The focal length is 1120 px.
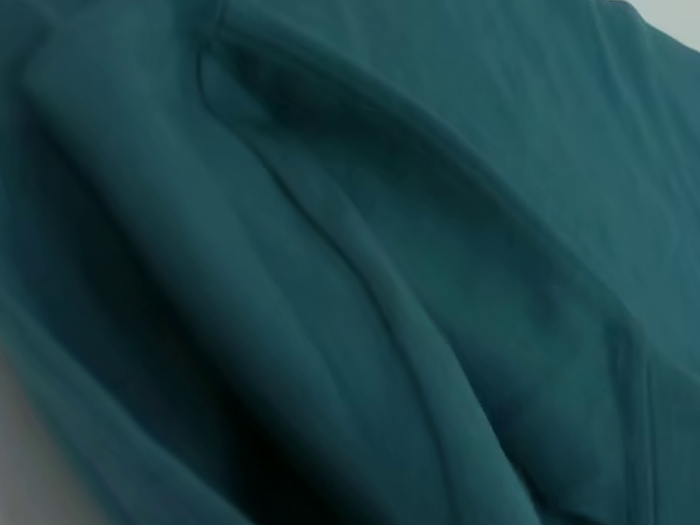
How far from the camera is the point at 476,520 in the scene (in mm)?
243

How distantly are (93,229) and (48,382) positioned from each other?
42 millimetres

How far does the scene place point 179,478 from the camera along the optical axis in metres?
0.23

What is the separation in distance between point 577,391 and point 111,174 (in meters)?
0.15

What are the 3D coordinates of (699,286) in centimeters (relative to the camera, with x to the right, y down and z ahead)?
(14.2, 1.0, 45.7)

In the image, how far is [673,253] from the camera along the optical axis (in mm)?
456

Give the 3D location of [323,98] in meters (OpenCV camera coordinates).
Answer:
(-0.007, -0.044, 0.303)

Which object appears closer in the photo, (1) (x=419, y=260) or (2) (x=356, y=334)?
(2) (x=356, y=334)

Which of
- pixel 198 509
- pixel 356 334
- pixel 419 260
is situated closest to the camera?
pixel 198 509

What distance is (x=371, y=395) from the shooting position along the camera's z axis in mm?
253

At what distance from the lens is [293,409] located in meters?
0.25

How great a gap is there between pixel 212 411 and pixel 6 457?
47mm

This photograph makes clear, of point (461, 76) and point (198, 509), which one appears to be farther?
point (461, 76)

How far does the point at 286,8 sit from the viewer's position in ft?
1.20

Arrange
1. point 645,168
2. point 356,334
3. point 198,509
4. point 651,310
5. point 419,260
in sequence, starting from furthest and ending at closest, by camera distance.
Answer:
1. point 645,168
2. point 651,310
3. point 419,260
4. point 356,334
5. point 198,509

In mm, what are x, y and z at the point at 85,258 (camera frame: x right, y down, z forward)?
(-59, -1, 251)

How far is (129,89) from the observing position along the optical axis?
0.26 metres

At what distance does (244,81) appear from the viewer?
299 millimetres

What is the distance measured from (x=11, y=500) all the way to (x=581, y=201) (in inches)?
10.79

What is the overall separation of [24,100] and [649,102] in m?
0.34

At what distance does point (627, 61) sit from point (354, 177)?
0.28 metres

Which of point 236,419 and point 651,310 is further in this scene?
point 651,310

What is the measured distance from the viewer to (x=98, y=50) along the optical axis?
10.54 inches
